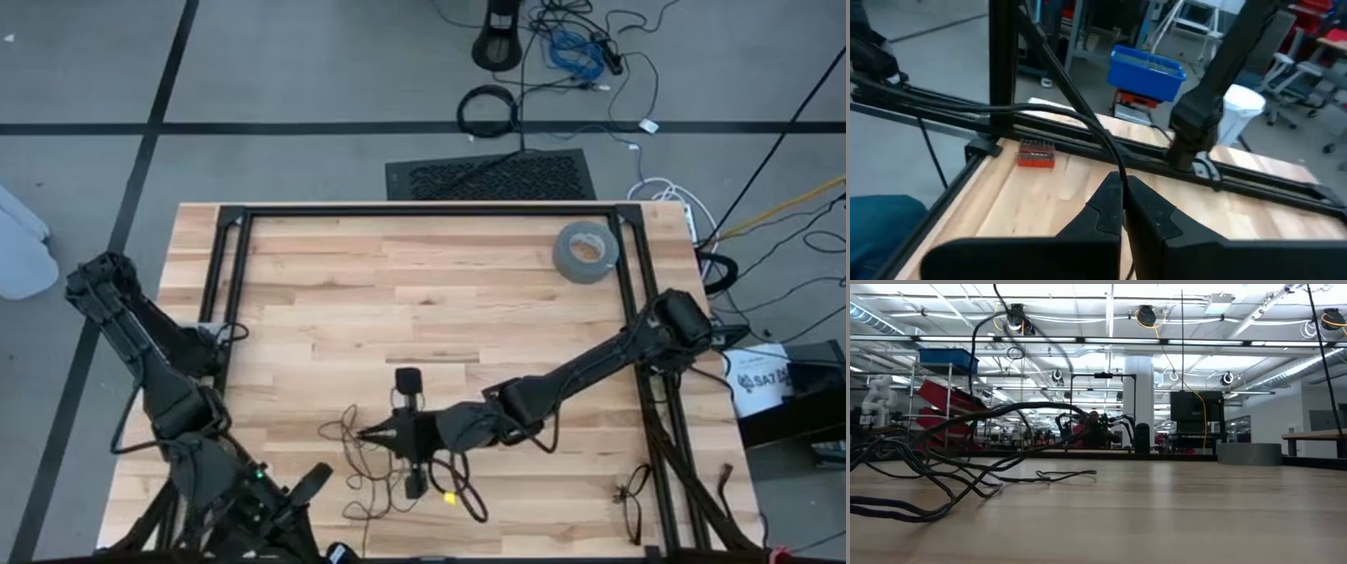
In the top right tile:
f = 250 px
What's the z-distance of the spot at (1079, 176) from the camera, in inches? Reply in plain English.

The camera sees the spot at (1079, 176) at a depth of 17.8in.

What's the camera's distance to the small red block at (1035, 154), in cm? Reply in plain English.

The small red block at (1035, 154) lies at roughly 44.5cm from the camera.

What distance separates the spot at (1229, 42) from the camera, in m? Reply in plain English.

Along the camera's viewing axis, the spot at (1229, 42) is 0.389m out.

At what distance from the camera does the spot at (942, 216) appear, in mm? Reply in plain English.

The spot at (942, 216) is at a depth of 330mm.

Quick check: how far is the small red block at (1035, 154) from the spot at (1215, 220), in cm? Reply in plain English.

The straight-line distance between the small red block at (1035, 154) and the spot at (1215, 220) is 33.9cm.

